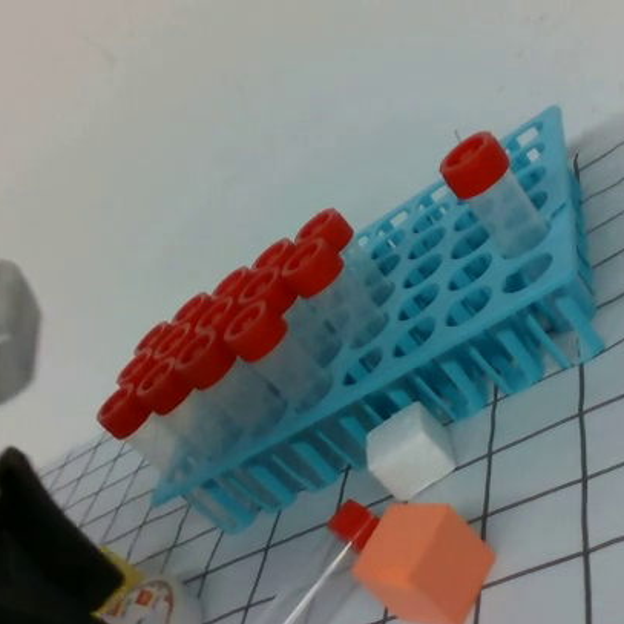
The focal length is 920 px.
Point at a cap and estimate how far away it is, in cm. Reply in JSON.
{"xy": [476, 164], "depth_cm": 40.6}
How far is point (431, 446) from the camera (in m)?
0.423
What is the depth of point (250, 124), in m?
0.620
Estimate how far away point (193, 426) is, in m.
0.484
